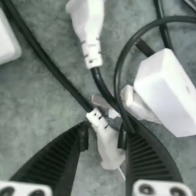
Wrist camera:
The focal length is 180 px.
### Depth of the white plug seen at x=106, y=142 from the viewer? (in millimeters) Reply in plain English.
In camera coordinates, the white plug seen at x=106, y=142 has a depth of 122 mm.

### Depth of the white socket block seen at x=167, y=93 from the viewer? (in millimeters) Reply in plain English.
In camera coordinates, the white socket block seen at x=167, y=93 has a depth of 98 mm.

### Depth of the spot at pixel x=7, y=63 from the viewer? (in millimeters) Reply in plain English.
In camera coordinates, the spot at pixel x=7, y=63 has a depth of 114 mm.

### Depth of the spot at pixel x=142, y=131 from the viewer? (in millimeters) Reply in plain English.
In camera coordinates, the spot at pixel x=142, y=131 has a depth of 106 mm.

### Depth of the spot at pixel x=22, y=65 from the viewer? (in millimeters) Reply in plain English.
In camera coordinates, the spot at pixel x=22, y=65 has a depth of 116 mm.

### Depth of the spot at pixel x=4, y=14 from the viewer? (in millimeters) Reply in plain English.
In camera coordinates, the spot at pixel x=4, y=14 has a depth of 108 mm.

